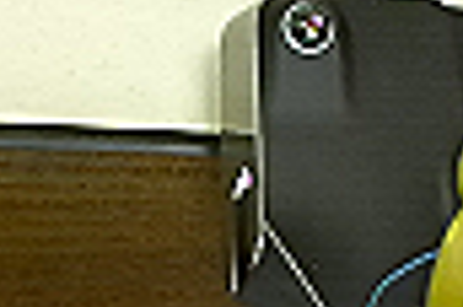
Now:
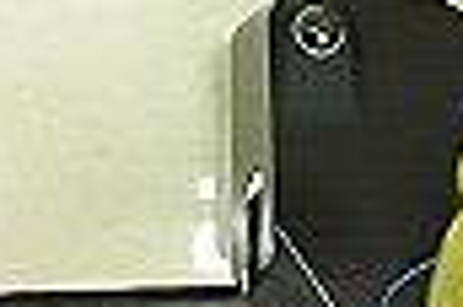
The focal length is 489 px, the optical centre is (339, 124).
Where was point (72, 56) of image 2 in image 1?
out of view
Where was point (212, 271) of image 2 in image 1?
[203, 117]
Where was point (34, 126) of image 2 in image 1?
out of view
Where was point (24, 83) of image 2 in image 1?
out of view
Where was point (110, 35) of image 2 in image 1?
out of view
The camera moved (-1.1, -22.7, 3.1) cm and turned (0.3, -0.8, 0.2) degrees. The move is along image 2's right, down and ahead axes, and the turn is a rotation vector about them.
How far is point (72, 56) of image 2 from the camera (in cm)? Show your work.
In image 1: out of view, so can't triangulate
Estimated depth: about 75.1 cm
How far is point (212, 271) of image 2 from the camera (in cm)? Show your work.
In image 1: (203, 117)
Lens distortion: small
Corrected for the turn = (203, 117) rotated by (-0.3, 0.8, -0.2) degrees = (210, 120)
Disparity in y = 120 - 271 = -151 px
Pixels from centre = 120 - 124 = -4 px
Depth = (focal length * move down - pixels from centre * move ahead) / disparity = (489 * (-22.7) - (-4) * 3.1) / (-151) = (-11100.3 - (-12.4)) / (-151) = -11087.9 / (-151) = 73.4 cm
